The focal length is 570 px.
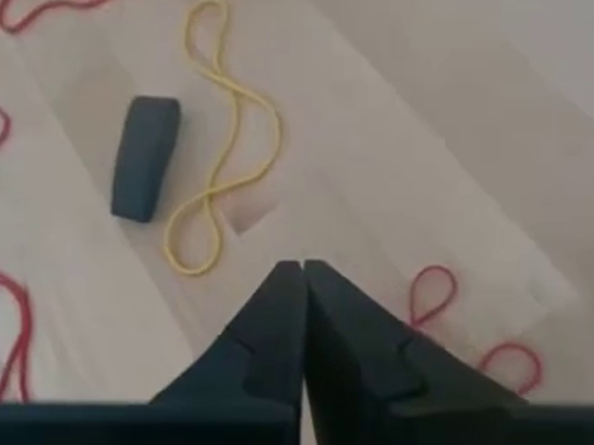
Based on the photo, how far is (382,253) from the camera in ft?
0.79

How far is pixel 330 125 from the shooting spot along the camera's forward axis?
25.6 cm

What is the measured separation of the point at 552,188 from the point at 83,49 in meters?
0.24

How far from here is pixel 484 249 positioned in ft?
0.76

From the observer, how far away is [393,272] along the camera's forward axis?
0.24m

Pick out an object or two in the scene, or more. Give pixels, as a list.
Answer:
- red band [445, 296]

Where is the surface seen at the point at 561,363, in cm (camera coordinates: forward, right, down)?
(21.7, 9.5, 5.1)

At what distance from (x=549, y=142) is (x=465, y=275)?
6.2cm

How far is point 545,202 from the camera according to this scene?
0.23 meters

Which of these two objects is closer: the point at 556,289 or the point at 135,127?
the point at 556,289

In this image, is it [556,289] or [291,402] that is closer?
[291,402]

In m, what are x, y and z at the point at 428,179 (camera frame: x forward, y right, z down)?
(0.241, 0.054, -0.018)

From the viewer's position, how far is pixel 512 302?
8.84 inches

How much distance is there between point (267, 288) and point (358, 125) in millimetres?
168

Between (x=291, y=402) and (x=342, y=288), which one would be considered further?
(x=342, y=288)

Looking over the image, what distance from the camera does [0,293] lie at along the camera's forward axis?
0.943 ft

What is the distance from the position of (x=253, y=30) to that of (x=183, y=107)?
5.1 centimetres

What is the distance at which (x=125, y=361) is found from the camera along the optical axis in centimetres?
26.2
